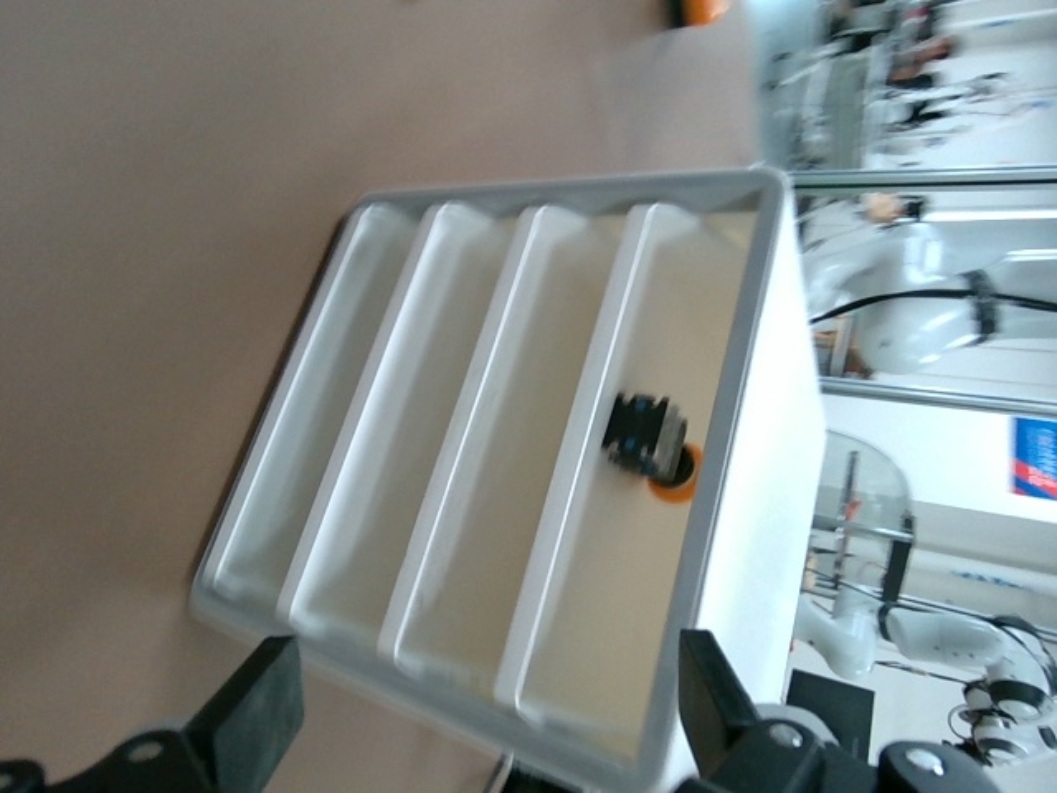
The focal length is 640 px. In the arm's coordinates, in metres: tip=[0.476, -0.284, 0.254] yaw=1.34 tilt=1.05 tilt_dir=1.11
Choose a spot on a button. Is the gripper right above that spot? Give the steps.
Button: at (646, 443)
Going straight down, the gripper lands at: (27, 465)
Offset right in the picture: about 0.168 m
Offset up in the picture: about -0.004 m
Picture right, in the arm's axes = (cos(yaw), sin(yaw)) = (cos(1.34), sin(1.34)) = (0.229, 0.973)
Picture up, in the arm's axes = (-sin(yaw), cos(yaw)) = (-0.973, 0.229)
Move = offset right * picture right + offset up * picture up = 0.168 * (0.229, 0.973) + (-0.004) * (-0.973, 0.229) = (0.042, 0.163) m
Target = tip + move = (0.476, -0.284) + (0.042, 0.163) = (0.518, -0.121) m
Length of the move = sqrt(0.042^2 + 0.163^2) = 0.168 m
Lined up (within 0.02 m)? 0.168 >= 0.02, so no
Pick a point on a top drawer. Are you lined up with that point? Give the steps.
Top drawer: at (669, 281)
Going straight down, the gripper lands at: (27, 465)
Offset right in the picture: about 0.221 m
Offset up in the picture: about 0.070 m
Picture right, in the arm's axes = (cos(yaw), sin(yaw)) = (cos(1.34), sin(1.34)) = (0.229, 0.973)
Picture up, in the arm's axes = (-sin(yaw), cos(yaw)) = (-0.973, 0.229)
Move = offset right * picture right + offset up * picture up = 0.221 * (0.229, 0.973) + 0.070 * (-0.973, 0.229) = (-0.018, 0.231) m
Target = tip + move = (0.476, -0.284) + (-0.018, 0.231) = (0.458, -0.053) m
Length of the move = sqrt((-0.018)^2 + 0.231^2) = 0.232 m
Lined up (within 0.02 m)? 0.232 >= 0.02, so no
